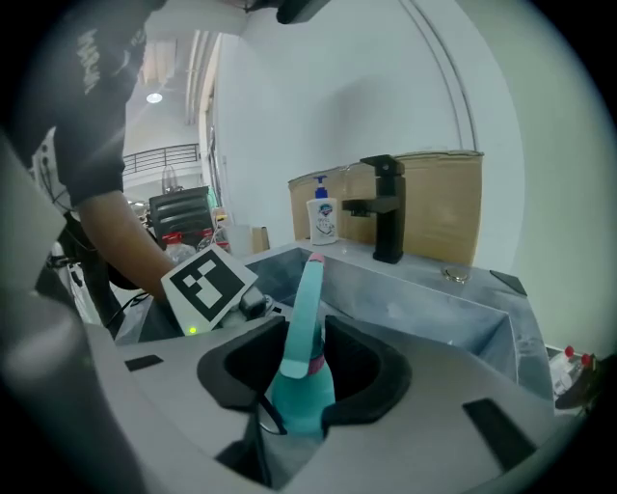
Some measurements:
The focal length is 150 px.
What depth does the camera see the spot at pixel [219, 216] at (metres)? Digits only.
1.805
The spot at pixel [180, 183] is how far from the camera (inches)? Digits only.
140.4
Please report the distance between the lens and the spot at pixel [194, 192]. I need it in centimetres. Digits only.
93.5
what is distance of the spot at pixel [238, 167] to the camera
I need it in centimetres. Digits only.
107.3
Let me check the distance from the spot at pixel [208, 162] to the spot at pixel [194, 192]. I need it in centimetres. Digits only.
389.5
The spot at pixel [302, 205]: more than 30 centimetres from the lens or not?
Yes
